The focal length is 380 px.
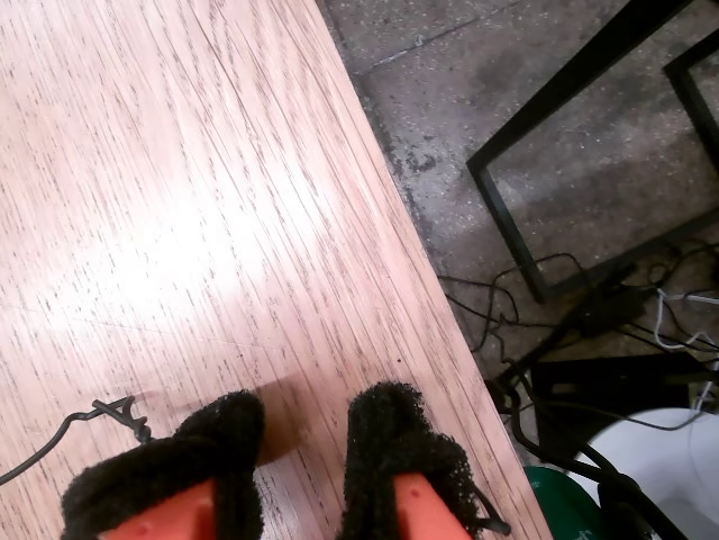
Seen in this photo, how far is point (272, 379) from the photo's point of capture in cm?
9.8

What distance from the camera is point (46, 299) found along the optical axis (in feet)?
0.33

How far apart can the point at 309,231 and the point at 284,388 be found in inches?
1.61

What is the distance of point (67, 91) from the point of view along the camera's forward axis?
3.94 inches

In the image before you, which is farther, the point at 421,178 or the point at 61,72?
the point at 421,178

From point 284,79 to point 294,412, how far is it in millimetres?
85

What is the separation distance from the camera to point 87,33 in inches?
3.92

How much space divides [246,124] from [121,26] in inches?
1.66

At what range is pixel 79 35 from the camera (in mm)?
100

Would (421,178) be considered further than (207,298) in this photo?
Yes

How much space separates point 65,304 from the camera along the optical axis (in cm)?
9.9

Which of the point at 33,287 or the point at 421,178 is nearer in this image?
the point at 33,287

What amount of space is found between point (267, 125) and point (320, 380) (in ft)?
0.22

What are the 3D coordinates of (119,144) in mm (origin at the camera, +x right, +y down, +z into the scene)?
(-54, -32, 99)

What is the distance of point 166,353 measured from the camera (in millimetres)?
99

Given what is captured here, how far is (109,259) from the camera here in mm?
99

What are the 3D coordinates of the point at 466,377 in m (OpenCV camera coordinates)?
(0.035, 0.027, 0.096)

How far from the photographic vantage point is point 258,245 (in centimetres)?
9.8

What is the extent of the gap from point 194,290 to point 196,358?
0.02 meters

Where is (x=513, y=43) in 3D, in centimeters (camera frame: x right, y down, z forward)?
(26.9, -32.6, 55.1)

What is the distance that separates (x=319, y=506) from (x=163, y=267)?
7.3 cm
